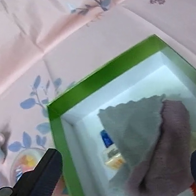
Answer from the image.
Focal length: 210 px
**Question:** what depth is the green box @ column 58, row 131 at
A rough figure will do.
**Answer:** About 29 cm.

**Question:** Let me know the depth of the grey-green cloth @ column 129, row 124. A rough figure will do.
**Answer:** Its depth is about 21 cm.

**Question:** How much farther from the camera is the point at column 112, row 50 than the mauve cloth @ column 162, row 151? A rough figure will do.
**Answer:** Approximately 25 cm.

**Question:** Compute the depth of the point at column 62, row 20 in camera coordinates. A rough figure will do.
**Answer:** Its depth is about 54 cm.

